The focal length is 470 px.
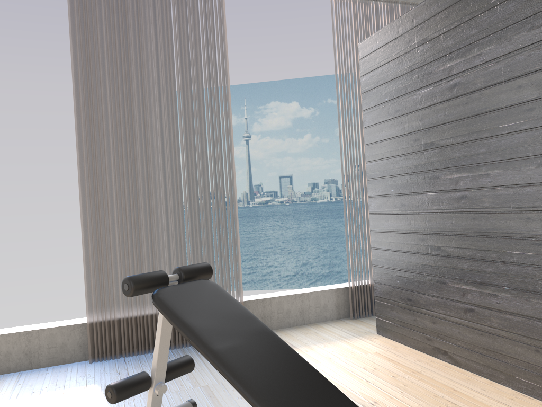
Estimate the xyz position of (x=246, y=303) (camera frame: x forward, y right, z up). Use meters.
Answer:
(3.67, -0.19, -0.78)

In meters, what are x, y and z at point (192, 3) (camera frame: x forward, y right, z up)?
(3.52, -0.59, 1.50)

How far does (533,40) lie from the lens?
2.12 metres

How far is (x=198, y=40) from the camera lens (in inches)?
138

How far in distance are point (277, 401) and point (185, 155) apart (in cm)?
227

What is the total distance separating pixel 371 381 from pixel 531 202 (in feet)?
4.05

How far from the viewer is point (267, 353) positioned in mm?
1716

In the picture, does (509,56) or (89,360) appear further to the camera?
(89,360)

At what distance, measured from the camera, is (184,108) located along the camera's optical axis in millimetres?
3492

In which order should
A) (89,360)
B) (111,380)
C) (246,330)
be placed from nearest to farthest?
1. (246,330)
2. (111,380)
3. (89,360)

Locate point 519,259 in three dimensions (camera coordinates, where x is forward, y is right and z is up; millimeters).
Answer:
(2257, 1195, -271)

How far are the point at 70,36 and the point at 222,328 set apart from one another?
2460 mm

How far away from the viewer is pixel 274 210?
33121 mm

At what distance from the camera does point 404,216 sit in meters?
3.07

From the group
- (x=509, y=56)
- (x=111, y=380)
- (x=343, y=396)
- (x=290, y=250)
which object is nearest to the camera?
(x=343, y=396)

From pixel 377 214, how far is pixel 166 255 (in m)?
1.54

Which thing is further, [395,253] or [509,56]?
[395,253]

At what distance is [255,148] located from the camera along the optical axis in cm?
3331

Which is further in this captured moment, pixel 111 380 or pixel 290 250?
pixel 290 250

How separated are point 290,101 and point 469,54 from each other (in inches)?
1223

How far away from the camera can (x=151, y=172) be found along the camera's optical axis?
132 inches

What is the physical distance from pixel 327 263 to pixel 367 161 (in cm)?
2961

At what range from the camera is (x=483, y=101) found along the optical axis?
240 cm
